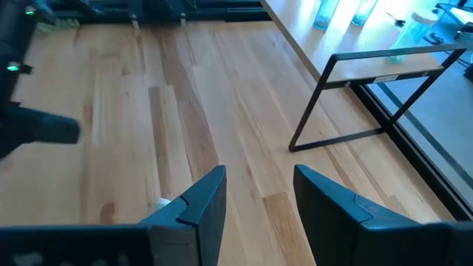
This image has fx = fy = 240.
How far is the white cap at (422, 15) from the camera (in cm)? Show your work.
Actual size ~ 2.7 cm
Edges: (413, 12), (437, 20)
Size in pixels = sqrt((437 - 413)**2 + (20 - 12)**2) = 25 px
Distance = focal length * actual size / size in pixels = 240 * 2.7 / 25 = 25.9 cm
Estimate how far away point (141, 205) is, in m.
0.306
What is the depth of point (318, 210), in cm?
8.0
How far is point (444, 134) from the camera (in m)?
1.705
